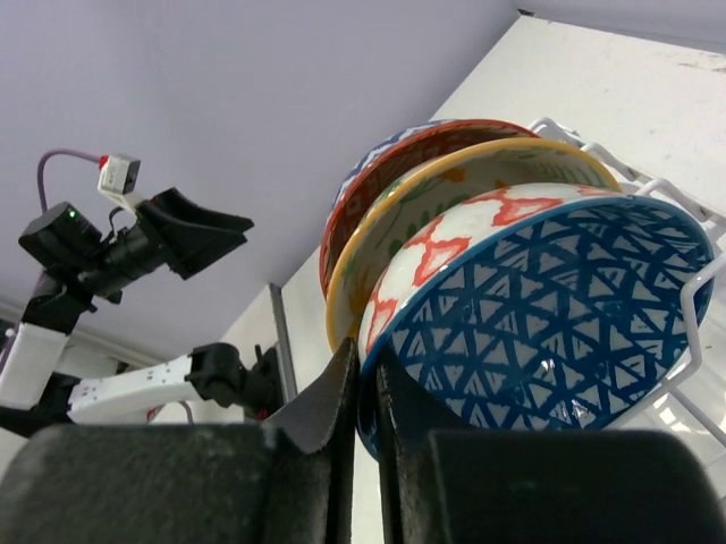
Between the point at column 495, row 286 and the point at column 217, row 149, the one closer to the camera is the point at column 495, row 286.
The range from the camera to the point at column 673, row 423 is three hundred forty-two millimetres.
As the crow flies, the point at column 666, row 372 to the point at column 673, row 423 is two hundred twenty-five millimetres.
